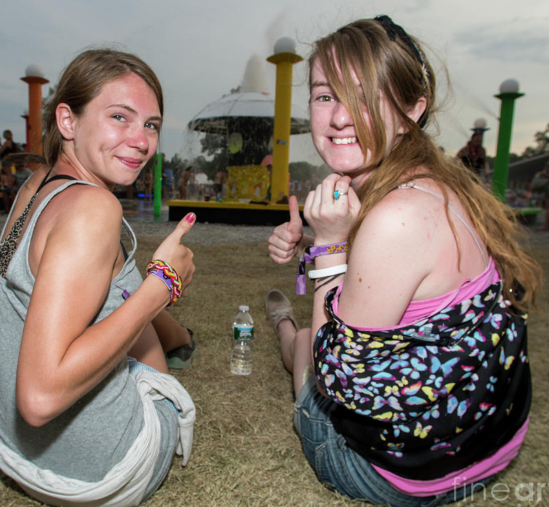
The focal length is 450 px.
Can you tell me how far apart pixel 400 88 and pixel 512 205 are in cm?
1965

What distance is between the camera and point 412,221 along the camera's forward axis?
3.73 ft

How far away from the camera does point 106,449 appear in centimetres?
127

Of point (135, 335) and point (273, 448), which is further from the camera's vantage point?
point (273, 448)

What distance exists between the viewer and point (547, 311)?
4262mm

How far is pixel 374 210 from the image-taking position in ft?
3.85

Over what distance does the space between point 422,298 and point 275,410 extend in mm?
1247

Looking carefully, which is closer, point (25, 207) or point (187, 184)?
point (25, 207)

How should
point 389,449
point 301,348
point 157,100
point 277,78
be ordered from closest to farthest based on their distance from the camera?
point 389,449 < point 157,100 < point 301,348 < point 277,78

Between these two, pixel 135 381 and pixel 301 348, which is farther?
pixel 301 348

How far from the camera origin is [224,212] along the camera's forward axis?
1075 centimetres

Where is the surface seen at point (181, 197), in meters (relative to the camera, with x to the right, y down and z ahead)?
(-3.27, -1.97, 15.84)

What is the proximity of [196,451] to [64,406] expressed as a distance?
3.08ft

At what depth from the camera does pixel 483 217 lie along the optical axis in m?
1.32

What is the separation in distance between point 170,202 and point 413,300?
10211mm

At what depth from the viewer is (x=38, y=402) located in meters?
0.99

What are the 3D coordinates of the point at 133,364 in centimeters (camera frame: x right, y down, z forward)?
(-50, 39, 157)

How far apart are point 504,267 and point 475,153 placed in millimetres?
8447

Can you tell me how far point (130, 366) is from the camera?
155cm

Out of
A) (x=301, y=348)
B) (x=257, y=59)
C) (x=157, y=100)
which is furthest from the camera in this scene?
(x=257, y=59)

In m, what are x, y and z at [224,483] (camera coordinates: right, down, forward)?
(-0.19, 0.86, 1.65)

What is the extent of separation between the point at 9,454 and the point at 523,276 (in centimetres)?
164

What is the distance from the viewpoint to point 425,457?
1.35 m
